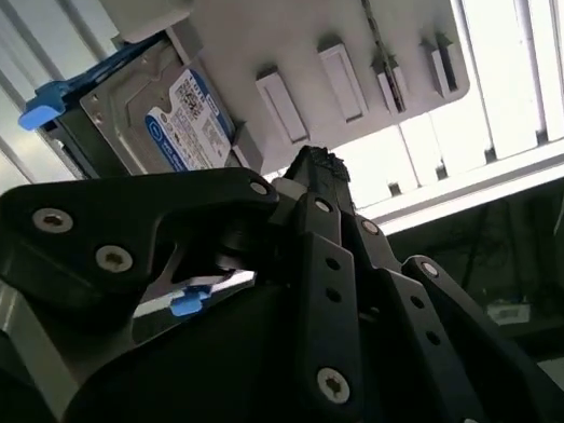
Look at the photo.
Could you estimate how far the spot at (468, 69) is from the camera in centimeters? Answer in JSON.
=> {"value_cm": 30.1}
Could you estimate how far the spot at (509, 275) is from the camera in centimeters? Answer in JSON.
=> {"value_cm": 146.9}
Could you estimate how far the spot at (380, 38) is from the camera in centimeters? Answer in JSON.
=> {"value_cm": 28.3}
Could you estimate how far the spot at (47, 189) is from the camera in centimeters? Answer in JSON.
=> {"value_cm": 7.7}
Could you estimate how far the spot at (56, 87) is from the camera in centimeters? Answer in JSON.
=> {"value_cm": 16.4}
